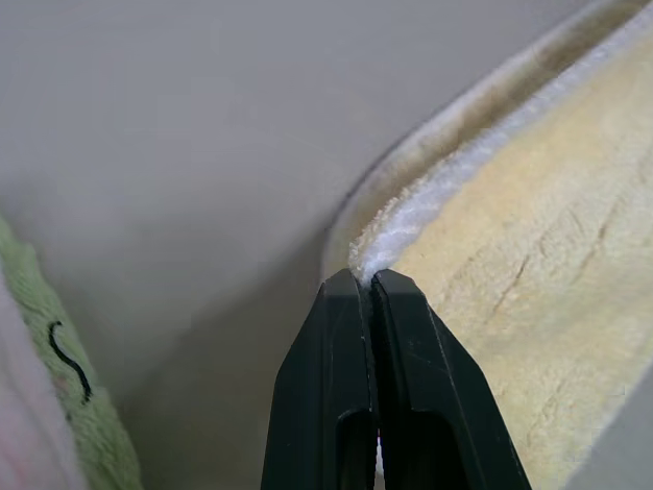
* **which nearer the spot at (275, 235) vs the spot at (488, 238):** the spot at (488, 238)
* **estimated depth of the spot at (549, 296):** 13.2 cm
* **the spot at (136, 237) depth value:** 17.3 cm
* **the spot at (488, 291) depth:** 12.8 cm
* **line length the spot at (292, 386) to the spot at (488, 291):** 8.5 cm
* **straight-line distance the spot at (275, 235) to the spot at (136, 237):** 5.9 cm
* **the spot at (292, 386) distance to camera:** 6.3 cm
* **viewer distance to the spot at (429, 433):** 6.0 cm
